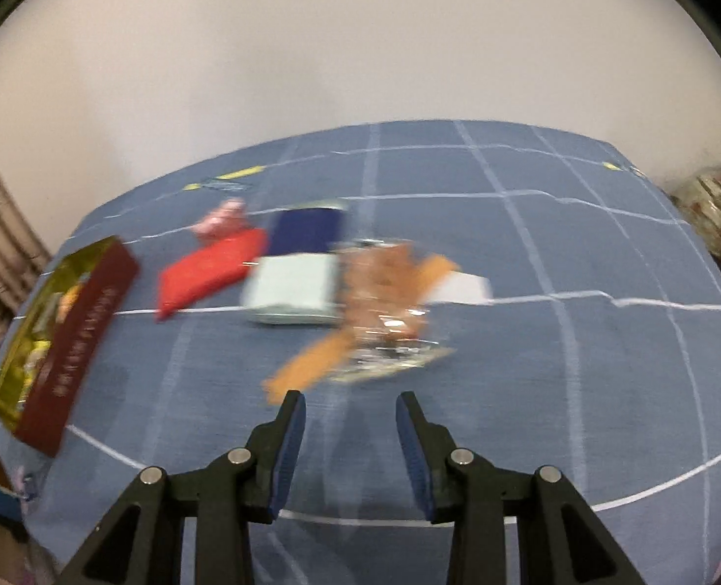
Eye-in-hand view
From the lens, point (x=272, y=198) is about 30.2 cm away.
The distance from the camera to point (x=397, y=319) is 14.9 cm.
The range from the camera to point (x=502, y=480) is 6.2 cm.
Of point (x=431, y=443) and point (x=479, y=391), the more remote from the camera is point (x=479, y=391).
